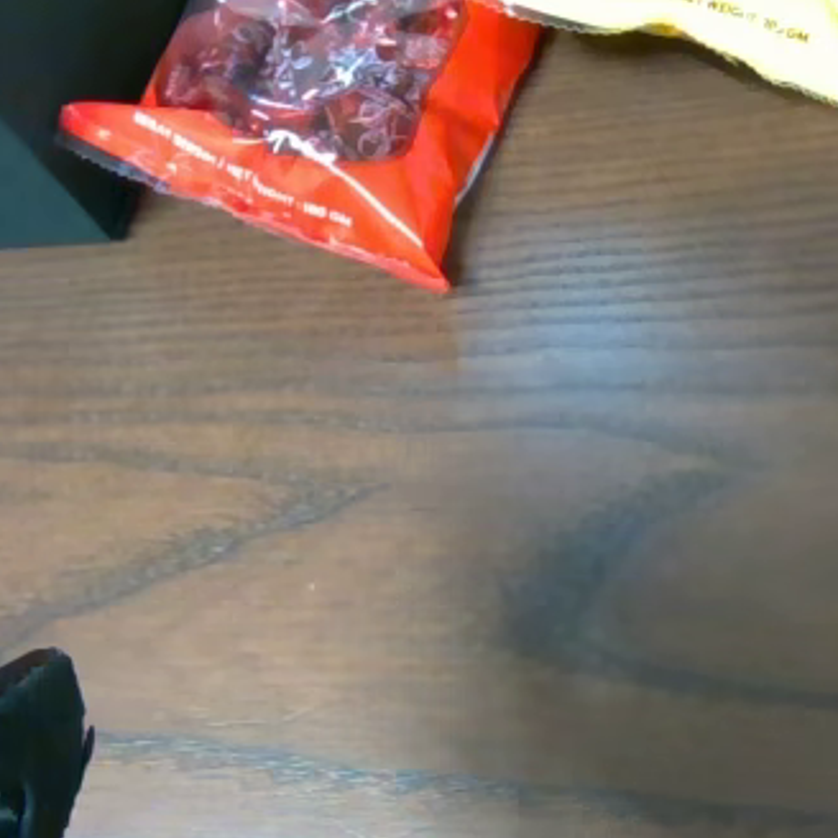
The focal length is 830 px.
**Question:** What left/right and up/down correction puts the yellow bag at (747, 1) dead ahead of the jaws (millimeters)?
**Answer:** 69 to the right, 78 up

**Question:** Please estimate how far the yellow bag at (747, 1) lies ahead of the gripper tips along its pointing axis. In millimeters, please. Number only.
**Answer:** 162

